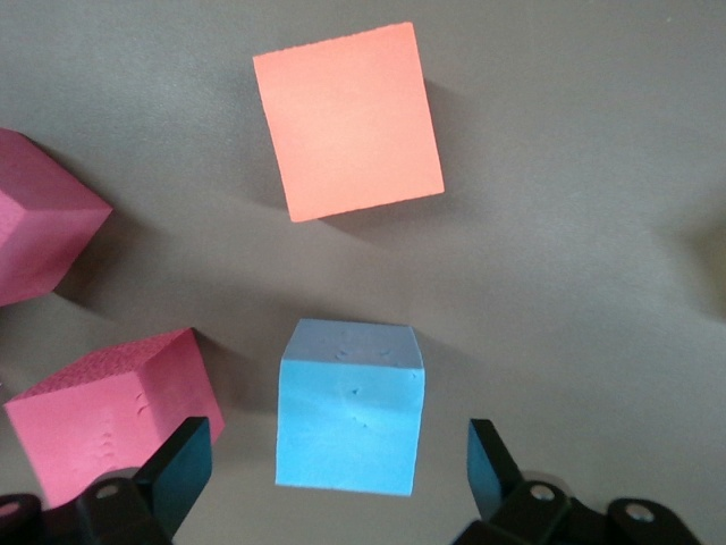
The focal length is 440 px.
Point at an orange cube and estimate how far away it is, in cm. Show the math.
Position in the image: (346, 119)
Endpoints: (332, 39), (367, 208)
Size in pixels = √((367 - 332)² + (208 - 39)²) = 173 px
Actual size ≈ 6.1 cm
Distance = focal length × actual size / size in pixels = 440 × 6.1 / 173 = 15.5 cm
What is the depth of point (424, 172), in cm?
16.4
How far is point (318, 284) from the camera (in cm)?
23.6
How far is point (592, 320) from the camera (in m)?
0.240
